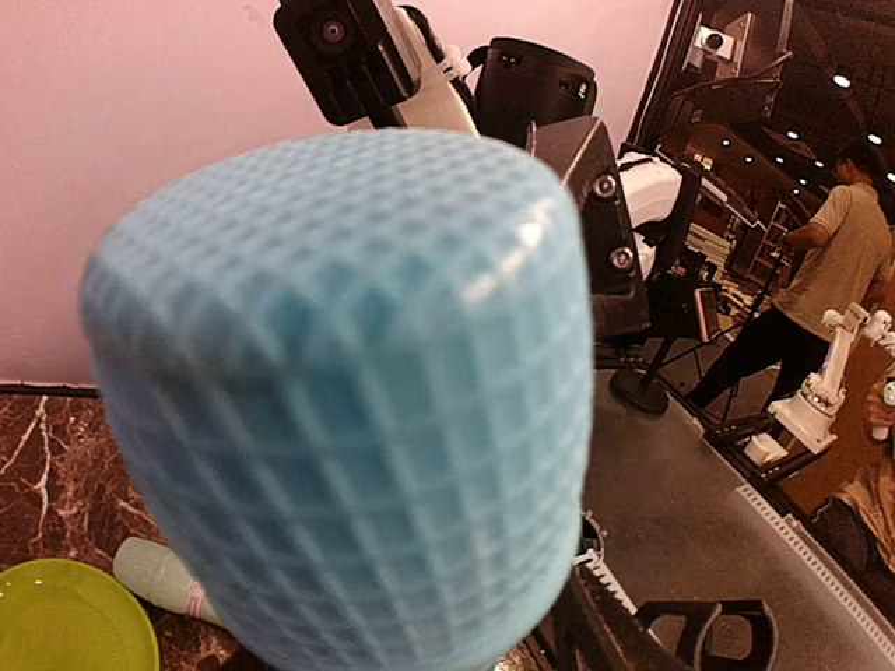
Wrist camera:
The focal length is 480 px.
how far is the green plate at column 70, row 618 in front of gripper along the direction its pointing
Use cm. 6.2
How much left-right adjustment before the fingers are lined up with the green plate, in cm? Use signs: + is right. -25.6
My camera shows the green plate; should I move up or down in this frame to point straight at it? down
